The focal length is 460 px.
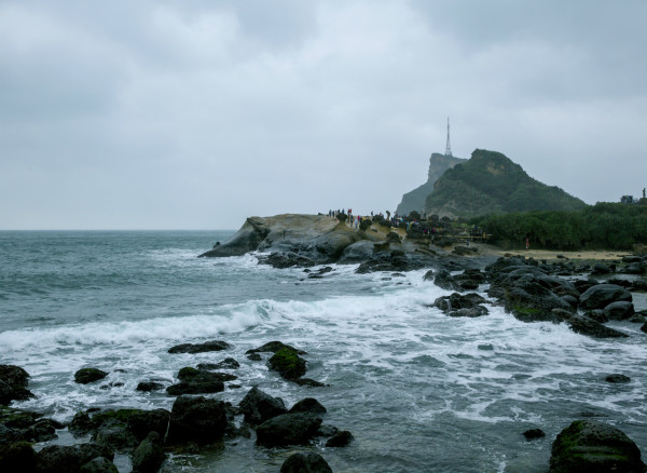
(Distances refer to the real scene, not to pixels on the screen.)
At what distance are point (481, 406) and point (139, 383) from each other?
24.1 ft

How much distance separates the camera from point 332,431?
25.5ft

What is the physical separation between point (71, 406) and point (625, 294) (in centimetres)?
2055

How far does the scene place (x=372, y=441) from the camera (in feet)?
24.7

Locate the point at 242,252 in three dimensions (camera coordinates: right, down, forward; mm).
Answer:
(-9978, 1916, 56406)

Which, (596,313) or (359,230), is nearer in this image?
(596,313)

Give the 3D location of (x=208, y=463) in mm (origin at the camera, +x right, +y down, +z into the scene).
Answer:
(-1716, 3393, 6879)

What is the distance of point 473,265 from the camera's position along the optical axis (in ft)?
129

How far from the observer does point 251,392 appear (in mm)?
8875

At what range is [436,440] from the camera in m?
7.56

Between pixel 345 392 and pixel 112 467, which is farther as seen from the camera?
pixel 345 392

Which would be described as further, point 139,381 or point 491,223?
point 491,223

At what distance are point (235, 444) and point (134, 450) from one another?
159 cm

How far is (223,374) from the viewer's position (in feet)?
36.3

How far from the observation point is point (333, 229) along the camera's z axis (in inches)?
1907

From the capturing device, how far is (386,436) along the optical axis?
7.69m

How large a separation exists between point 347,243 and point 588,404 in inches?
1416

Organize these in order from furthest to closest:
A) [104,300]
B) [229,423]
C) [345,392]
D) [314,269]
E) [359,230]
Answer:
1. [359,230]
2. [314,269]
3. [104,300]
4. [345,392]
5. [229,423]

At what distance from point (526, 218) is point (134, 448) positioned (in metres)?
51.2

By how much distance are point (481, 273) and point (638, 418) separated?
2356cm

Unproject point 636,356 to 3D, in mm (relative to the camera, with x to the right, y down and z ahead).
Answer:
(8593, 3298, 12625)

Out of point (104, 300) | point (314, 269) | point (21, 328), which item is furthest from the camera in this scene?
point (314, 269)

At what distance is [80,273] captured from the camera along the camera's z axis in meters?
36.7
